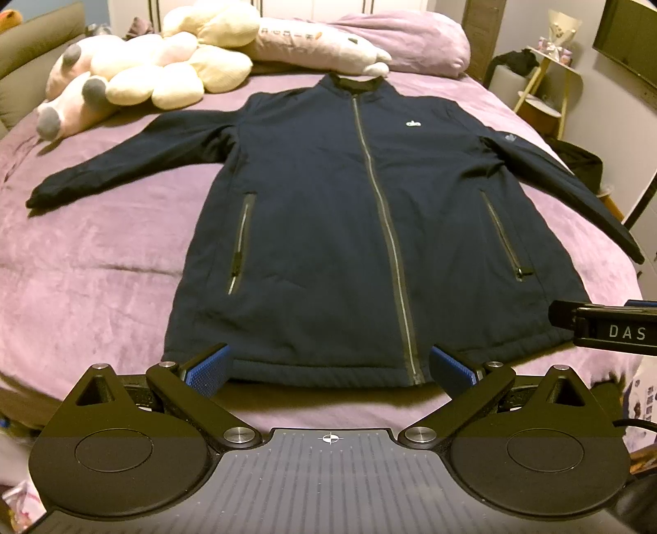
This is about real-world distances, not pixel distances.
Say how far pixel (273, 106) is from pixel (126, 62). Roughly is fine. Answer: 52 centimetres.
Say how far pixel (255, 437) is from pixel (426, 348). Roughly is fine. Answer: 25 centimetres.
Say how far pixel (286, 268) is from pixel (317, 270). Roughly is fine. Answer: 3 centimetres.
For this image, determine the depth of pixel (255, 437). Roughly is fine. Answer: 6 centimetres.
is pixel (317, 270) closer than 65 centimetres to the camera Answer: Yes.
